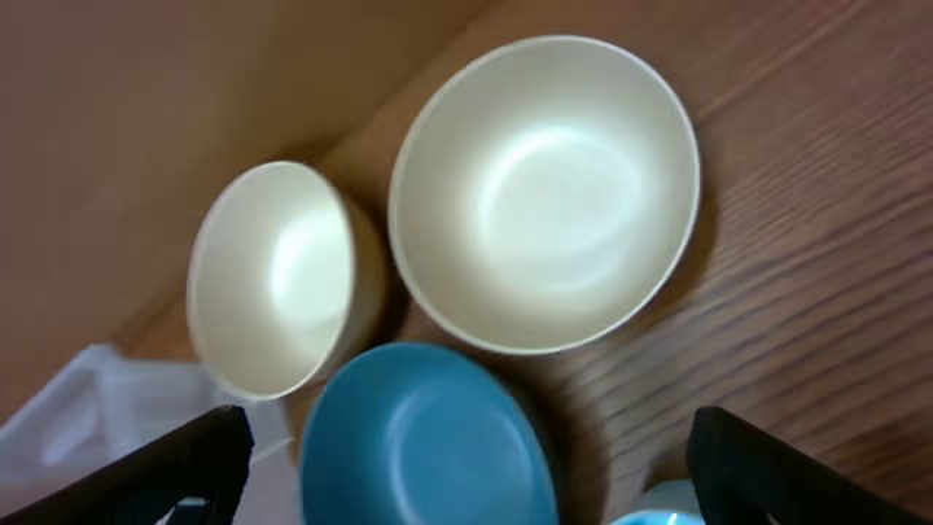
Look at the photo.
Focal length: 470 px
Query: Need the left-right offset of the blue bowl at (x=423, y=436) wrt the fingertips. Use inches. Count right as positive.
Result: -1.1
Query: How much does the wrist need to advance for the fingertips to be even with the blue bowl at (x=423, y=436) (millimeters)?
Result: 173
